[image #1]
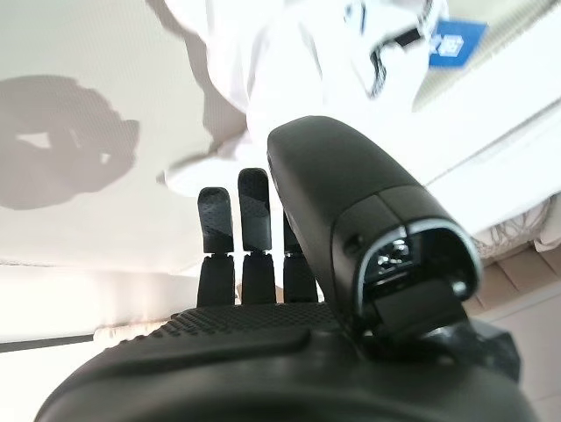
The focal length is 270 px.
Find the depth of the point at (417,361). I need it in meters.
0.050 m
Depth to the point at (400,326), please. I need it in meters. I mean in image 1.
0.050 m
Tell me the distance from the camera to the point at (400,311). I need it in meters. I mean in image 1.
0.052 m
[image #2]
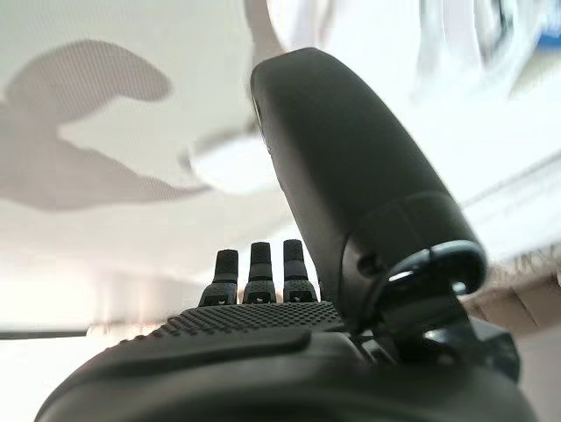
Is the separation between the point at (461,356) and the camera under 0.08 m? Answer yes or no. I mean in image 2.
Yes
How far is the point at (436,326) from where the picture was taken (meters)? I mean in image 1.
0.050 m
